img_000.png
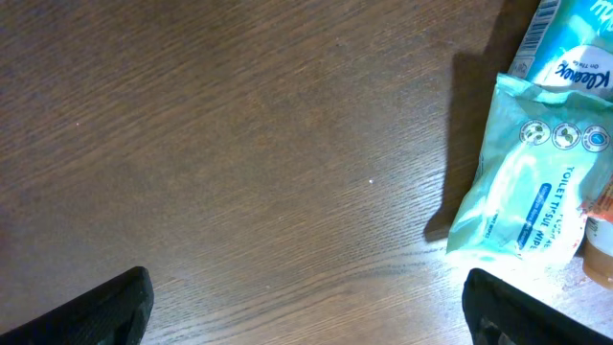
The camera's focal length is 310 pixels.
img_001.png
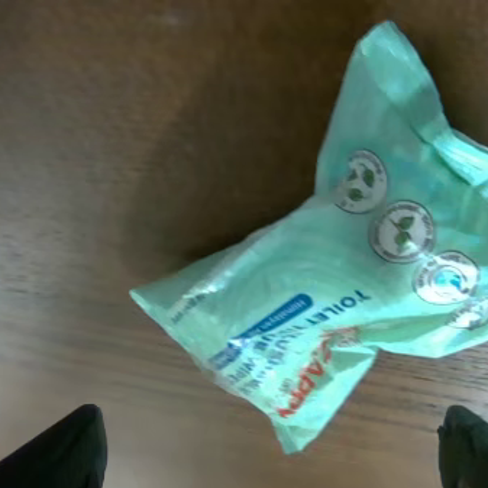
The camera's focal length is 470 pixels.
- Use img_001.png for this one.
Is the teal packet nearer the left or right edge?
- right
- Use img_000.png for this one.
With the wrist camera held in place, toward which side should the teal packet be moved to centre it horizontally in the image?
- left
